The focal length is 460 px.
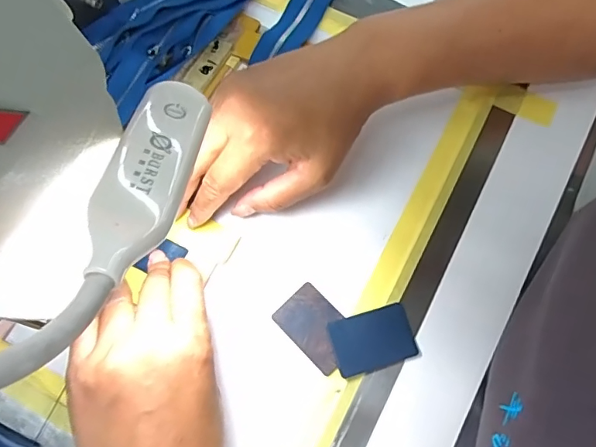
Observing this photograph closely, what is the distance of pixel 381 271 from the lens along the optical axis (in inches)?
12.56

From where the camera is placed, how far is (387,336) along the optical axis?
0.29 meters

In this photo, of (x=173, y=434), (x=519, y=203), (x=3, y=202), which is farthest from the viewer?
(x=519, y=203)

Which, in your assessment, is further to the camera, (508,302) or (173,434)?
(508,302)

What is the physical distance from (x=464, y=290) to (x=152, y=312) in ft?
0.64

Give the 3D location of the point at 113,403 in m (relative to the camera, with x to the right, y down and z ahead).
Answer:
(-0.084, 0.082, 0.211)

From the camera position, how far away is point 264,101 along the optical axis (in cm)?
26.1

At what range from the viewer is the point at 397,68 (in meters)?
0.28

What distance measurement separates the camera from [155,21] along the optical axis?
34.5 cm

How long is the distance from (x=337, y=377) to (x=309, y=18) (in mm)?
282

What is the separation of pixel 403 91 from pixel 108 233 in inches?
8.24

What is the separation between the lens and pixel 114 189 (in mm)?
158

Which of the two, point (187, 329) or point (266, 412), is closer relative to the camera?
point (187, 329)

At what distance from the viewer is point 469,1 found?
0.29 meters

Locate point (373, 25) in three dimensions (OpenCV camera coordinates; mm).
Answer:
(46, -121, 284)

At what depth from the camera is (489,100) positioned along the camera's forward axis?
350 millimetres

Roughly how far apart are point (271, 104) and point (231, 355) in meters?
0.15

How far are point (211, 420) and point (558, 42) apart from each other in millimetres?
306

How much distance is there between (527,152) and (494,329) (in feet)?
0.44

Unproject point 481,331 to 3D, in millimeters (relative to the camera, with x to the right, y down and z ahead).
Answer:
(117, 69, 297)

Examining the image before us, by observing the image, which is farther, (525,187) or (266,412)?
(525,187)

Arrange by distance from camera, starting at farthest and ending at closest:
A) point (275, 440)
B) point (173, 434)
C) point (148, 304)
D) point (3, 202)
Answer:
1. point (275, 440)
2. point (148, 304)
3. point (173, 434)
4. point (3, 202)

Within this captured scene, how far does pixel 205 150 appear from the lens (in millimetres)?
272
